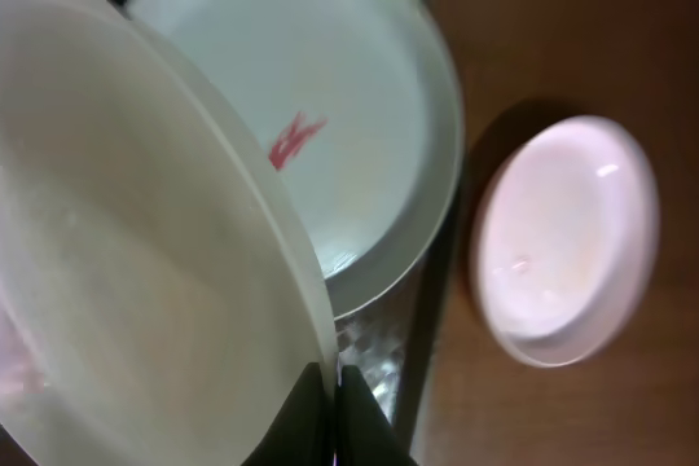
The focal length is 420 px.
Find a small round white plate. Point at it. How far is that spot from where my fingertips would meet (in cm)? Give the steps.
Where the fingertips would meet: at (329, 385), depth: about 9.5 cm
Small round white plate: at (565, 232), depth: about 34.1 cm
Ahead = object depth - fingertip depth = 34.1 - 9.5 = 24.6 cm
Right of the fingertips: about 19.2 cm
Down from the fingertips: about -3.4 cm
Straight-line distance = sqrt(ahead^2 + right^2 + down^2) = sqrt(24.6^2 + 19.2^2 + (-3.4)^2) = 31.4 cm
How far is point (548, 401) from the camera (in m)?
0.357
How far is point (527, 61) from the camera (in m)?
0.313
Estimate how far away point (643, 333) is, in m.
0.411
